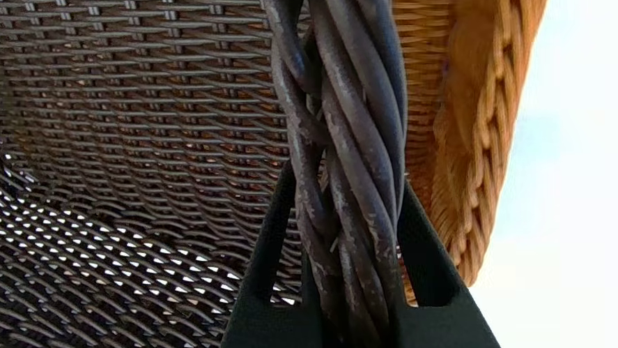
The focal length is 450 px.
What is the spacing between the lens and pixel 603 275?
302mm

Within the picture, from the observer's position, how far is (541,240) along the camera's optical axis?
30.9cm

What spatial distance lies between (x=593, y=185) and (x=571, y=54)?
0.272 feet

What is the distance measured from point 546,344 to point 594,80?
19.5 cm

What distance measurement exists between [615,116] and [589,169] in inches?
1.38

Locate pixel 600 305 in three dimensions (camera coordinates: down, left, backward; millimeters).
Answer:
(90, -199, -310)

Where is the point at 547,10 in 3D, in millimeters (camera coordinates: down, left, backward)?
(-92, -135, -260)

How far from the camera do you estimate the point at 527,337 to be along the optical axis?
0.34m

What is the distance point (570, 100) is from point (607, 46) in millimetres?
34

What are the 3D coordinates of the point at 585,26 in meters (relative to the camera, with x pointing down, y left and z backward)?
(-0.082, -0.153, -0.255)

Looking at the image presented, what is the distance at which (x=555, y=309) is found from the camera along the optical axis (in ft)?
1.06

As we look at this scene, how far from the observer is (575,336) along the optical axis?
1.067ft

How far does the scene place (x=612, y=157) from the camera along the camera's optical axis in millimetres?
274

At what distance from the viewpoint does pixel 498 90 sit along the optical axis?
0.17 metres

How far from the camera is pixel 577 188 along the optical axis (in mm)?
288

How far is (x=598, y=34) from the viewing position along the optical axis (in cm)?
25.4
